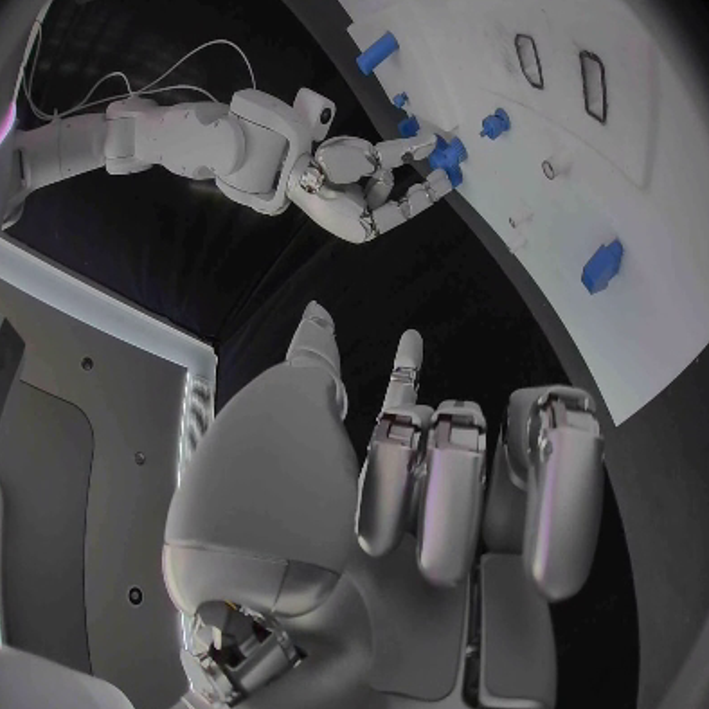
Q1. what is the distance from camera to pixel [249, 256] minus the distance to pixel [472, 195]
Round it.
A1. roughly 37 in

Q2. If I drew a straight line from pixel [162, 470] to pixel [121, 360], how long would it be? Round it.
A2. roughly 27 in

Q3. Depth reading at pixel [272, 254]? Round it.
A3. roughly 48 in

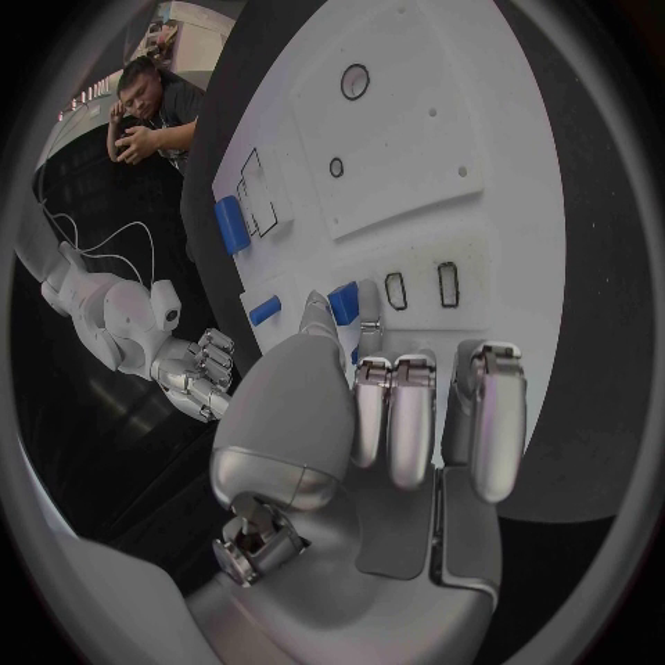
Q4. If I drew a straight line from pixel [187, 489] to pixel [482, 173], how long would it be? Round it.
A4. roughly 46 in

Q5. Depth reading at pixel [482, 173]? Round it.
A5. roughly 3 in

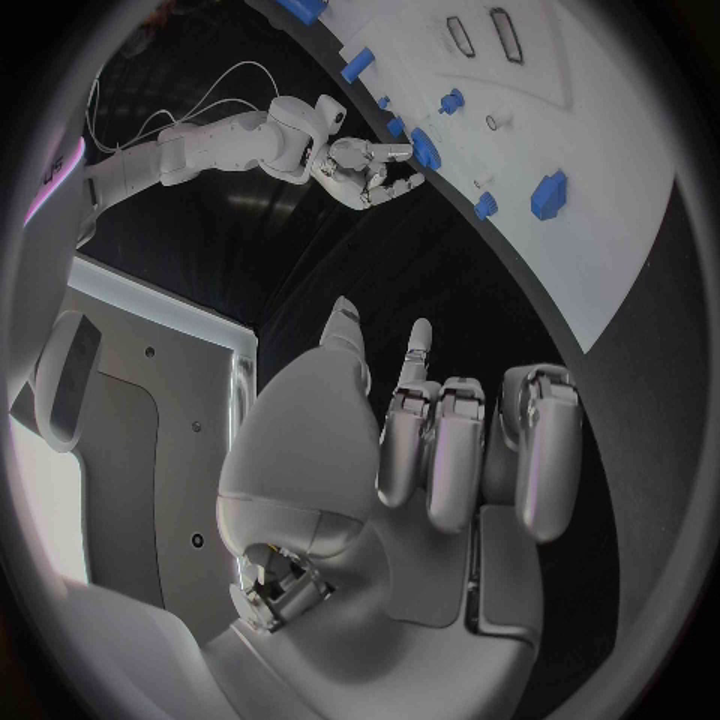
Q6. If I drew a straight line from pixel [291, 228] to pixel [191, 414], how long would it be? Round it.
A6. roughly 51 in

Q7. Depth reading at pixel [233, 234]? Round it.
A7. roughly 40 in

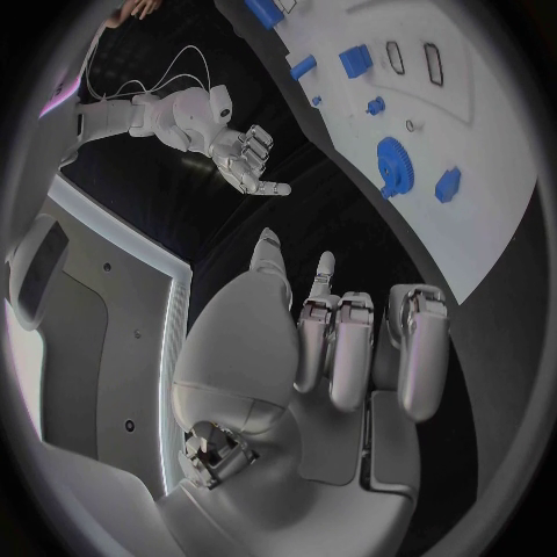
Q8. If I drew a straight line from pixel [209, 246] to pixel [183, 188], how long would it be? Round it.
A8. roughly 21 in

Q9. Depth reading at pixel [163, 345]? Round it.
A9. roughly 47 in

